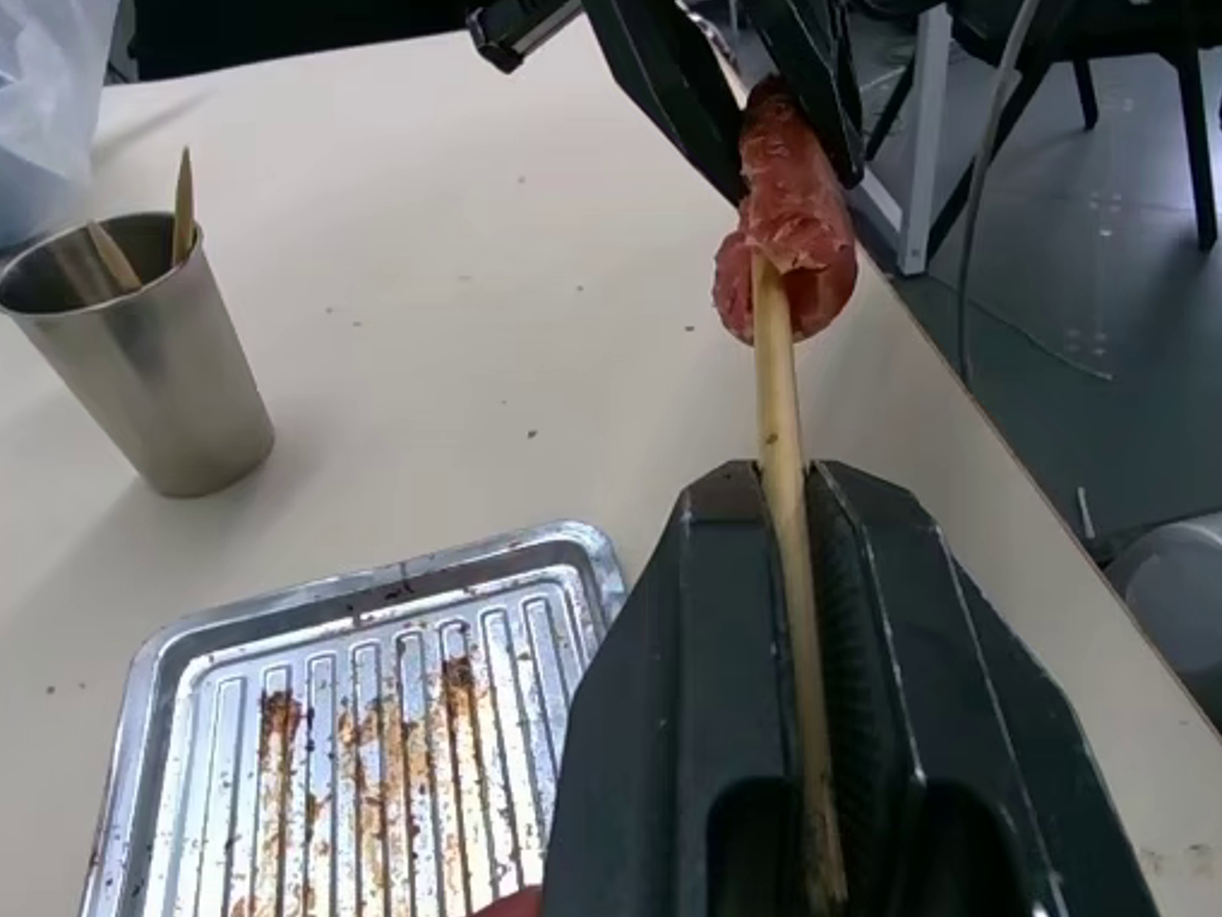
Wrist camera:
Prompt: Is the grey metal cup at column 138, row 344 slimmer than 4 centimetres?
A: Yes
B: No
Response: B

Prompt: Pick farther or closer: relative to the camera, which way must the grey metal cup at column 138, row 344 move to reach the wooden skewer at column 779, row 416?
A: farther
B: closer
Response: B

Prompt: Keeping the wooden skewer at column 779, row 416 where it is, which way must the grey metal cup at column 138, row 344 be moved to reach it, right or left?
A: right
B: left
Response: A

